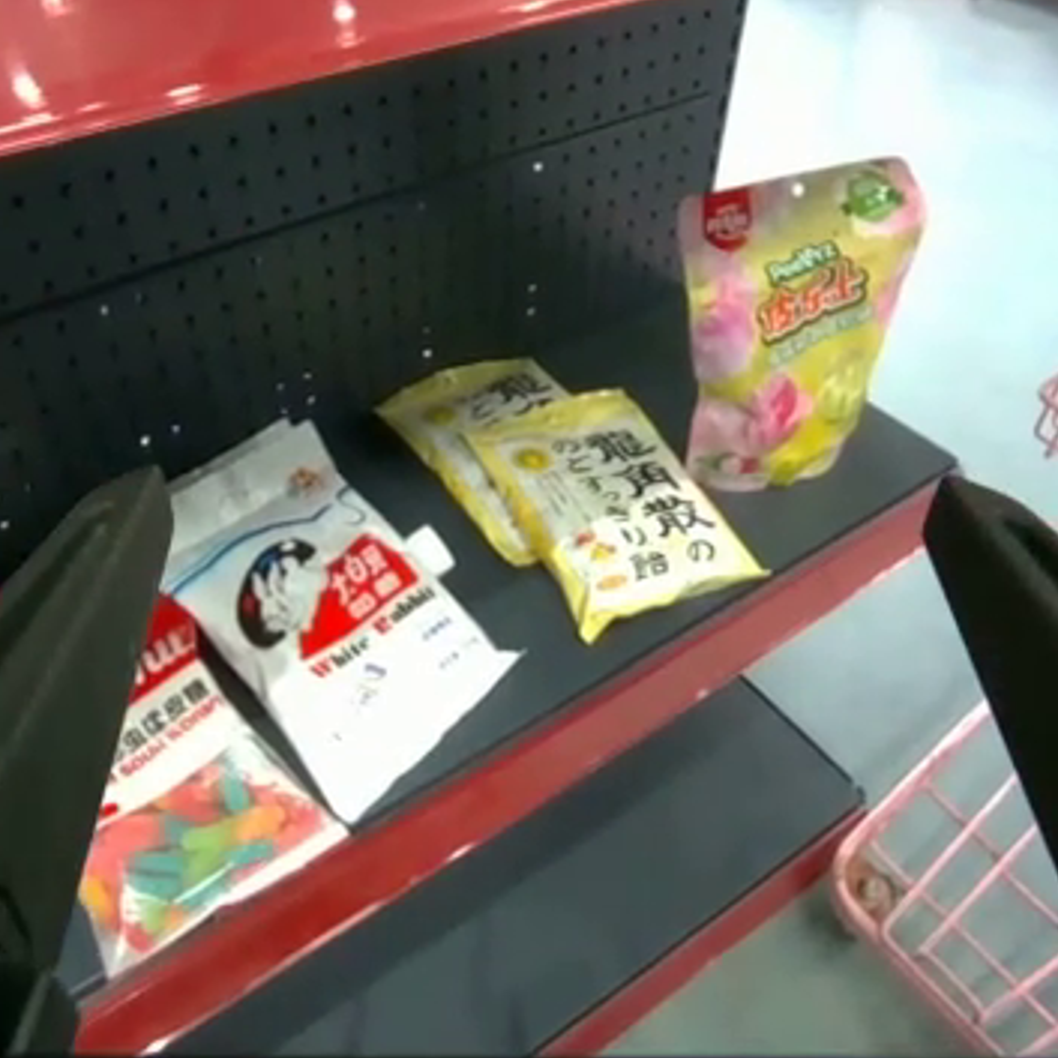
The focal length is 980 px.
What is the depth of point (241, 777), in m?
0.48
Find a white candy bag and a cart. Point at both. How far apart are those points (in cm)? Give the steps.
White candy bag: at (346, 636), depth ≈ 52.4 cm
Cart: at (957, 882), depth ≈ 95.1 cm
Difference across the image ≈ 60.7 cm
Depth difference = 95.1 - 52.4 = 42.7 cm
Straight-line distance = √(difference across the image² + depth difference²) = √(60.7² + 42.7²) = 74.2 cm
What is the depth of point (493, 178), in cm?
64.9
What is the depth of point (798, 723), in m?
1.00
